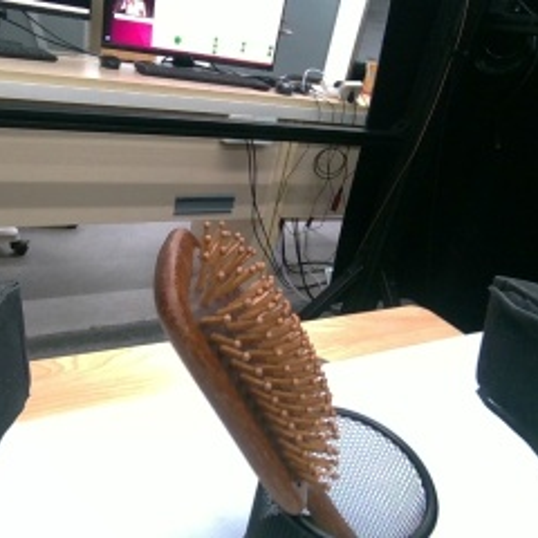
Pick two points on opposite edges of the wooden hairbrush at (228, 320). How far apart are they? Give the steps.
Real span ~ 12.3 cm
Edge pixels: (172, 232), (330, 482)
Span in the image = sqrt((330 - 172)**2 + (482 - 232)**2) = 296 px
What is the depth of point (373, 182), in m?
1.423
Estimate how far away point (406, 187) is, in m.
1.372
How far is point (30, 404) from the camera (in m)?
0.406
